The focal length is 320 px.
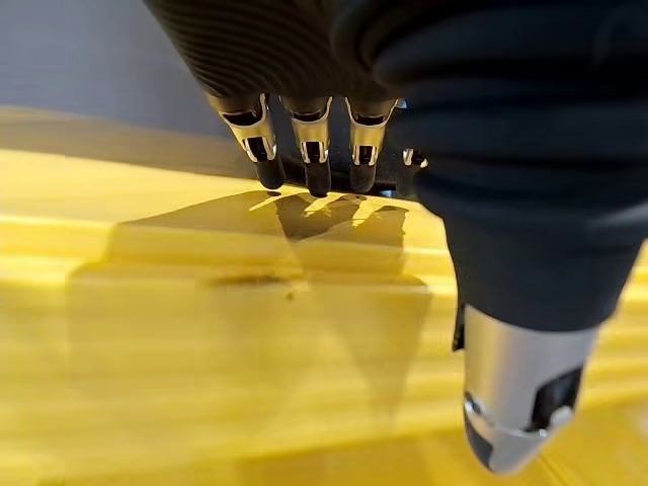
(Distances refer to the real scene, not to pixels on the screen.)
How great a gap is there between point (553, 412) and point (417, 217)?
0.356ft

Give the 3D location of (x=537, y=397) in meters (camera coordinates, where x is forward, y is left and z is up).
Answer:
(0.069, -0.045, -0.030)

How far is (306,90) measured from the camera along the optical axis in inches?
3.39

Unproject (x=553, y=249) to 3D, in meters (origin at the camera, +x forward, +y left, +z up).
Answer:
(0.051, -0.036, 0.002)

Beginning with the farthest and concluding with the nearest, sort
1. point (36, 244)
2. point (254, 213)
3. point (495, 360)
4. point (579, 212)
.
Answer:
point (254, 213) > point (36, 244) > point (495, 360) > point (579, 212)

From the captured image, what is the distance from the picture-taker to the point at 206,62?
7.9cm

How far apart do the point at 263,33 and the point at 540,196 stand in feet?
0.205

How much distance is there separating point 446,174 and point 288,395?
4.03 inches

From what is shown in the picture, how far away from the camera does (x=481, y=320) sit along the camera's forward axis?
68 millimetres

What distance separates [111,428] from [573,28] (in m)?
0.158

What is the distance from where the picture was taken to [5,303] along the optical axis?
0.092 meters

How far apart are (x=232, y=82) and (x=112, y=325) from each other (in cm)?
8.2

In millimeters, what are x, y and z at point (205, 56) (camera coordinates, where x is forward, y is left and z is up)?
(76, 30, 49)

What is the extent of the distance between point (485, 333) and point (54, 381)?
12.9 centimetres

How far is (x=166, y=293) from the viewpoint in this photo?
100 millimetres

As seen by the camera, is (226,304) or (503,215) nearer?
(503,215)

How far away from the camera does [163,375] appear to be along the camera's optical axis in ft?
0.362

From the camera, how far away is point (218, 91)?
0.094 metres

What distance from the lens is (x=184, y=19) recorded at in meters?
0.065

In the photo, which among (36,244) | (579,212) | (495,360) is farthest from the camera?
(36,244)

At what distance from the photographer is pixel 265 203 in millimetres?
157

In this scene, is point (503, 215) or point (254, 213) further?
point (254, 213)
